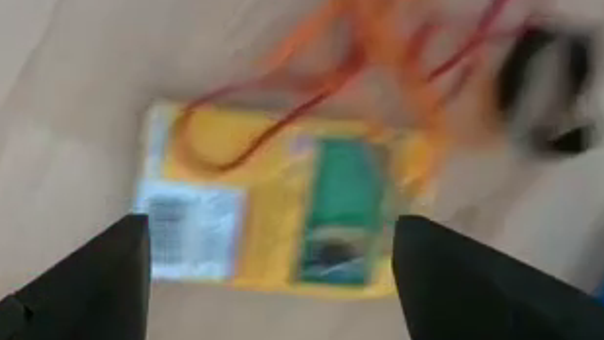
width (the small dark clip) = 3.9 centimeters
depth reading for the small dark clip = 24.5 centimeters
